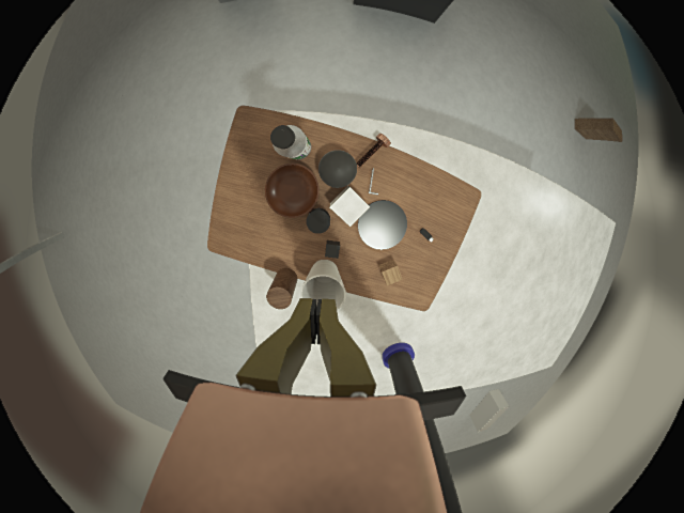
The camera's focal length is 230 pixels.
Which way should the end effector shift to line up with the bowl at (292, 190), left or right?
Left!
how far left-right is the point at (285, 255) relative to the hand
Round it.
For the point at (285, 255): 10 cm to the left.
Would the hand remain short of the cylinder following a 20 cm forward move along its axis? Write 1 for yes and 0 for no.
1
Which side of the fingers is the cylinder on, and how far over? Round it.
Roughly 9 cm to the left for the cylinder.
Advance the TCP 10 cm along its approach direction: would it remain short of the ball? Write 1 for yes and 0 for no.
1
